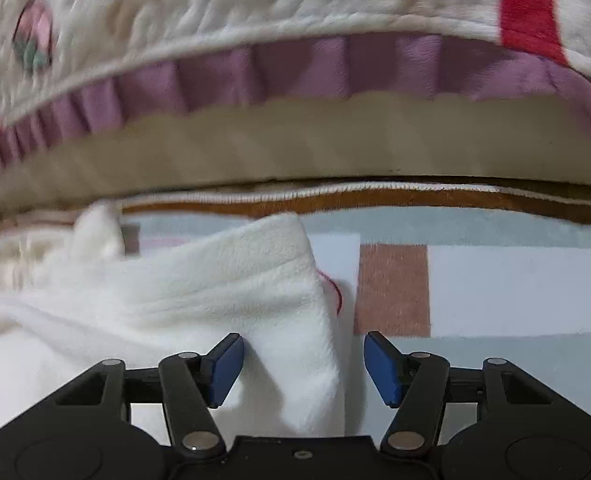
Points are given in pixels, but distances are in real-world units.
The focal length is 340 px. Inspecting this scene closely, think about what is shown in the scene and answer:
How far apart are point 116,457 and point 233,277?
105 mm

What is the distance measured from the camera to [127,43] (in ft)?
0.679

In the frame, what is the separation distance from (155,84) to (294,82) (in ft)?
0.353

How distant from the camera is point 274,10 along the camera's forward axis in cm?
18.0

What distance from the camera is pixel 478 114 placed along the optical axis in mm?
203

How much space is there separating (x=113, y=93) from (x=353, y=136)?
19.9cm

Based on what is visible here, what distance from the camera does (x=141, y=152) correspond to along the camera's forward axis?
29.8cm

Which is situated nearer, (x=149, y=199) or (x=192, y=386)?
(x=192, y=386)

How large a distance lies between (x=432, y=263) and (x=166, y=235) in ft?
0.710

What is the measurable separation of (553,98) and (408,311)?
176mm

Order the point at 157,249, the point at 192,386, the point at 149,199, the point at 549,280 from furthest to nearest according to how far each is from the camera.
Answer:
the point at 149,199, the point at 157,249, the point at 549,280, the point at 192,386

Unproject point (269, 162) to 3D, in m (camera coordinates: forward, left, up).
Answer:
(0.283, 0.022, 0.064)

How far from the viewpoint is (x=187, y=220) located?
0.296 m

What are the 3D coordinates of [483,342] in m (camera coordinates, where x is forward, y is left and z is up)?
(0.168, -0.107, -0.057)

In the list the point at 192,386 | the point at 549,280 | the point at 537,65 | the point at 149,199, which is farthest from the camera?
the point at 149,199

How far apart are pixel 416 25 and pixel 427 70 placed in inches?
1.19

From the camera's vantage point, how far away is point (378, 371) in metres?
0.109

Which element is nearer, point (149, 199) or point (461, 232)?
point (461, 232)

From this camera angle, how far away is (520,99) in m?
0.181

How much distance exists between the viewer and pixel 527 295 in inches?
7.03

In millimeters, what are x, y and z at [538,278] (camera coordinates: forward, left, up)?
(183, -157, -23)

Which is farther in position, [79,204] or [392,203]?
[79,204]

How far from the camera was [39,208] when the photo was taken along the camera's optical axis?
408mm
